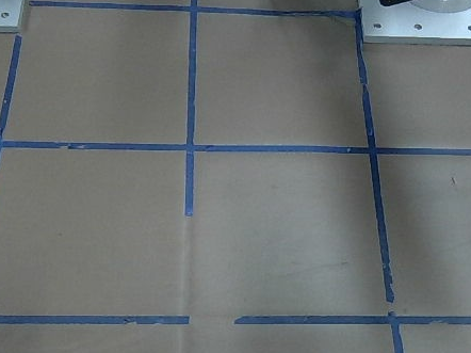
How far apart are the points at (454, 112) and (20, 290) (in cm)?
61.4
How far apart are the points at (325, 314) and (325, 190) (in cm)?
16.8
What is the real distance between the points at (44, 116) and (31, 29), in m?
0.152
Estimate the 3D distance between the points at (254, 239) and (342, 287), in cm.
12.2
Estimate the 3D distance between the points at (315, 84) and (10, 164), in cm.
42.3
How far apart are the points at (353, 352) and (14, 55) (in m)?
0.613
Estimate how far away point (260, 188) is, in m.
0.943
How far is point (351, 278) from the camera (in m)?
0.884
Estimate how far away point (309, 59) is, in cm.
105.0
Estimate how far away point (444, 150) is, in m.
0.987
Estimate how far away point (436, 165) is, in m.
0.977
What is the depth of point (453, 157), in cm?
98.1
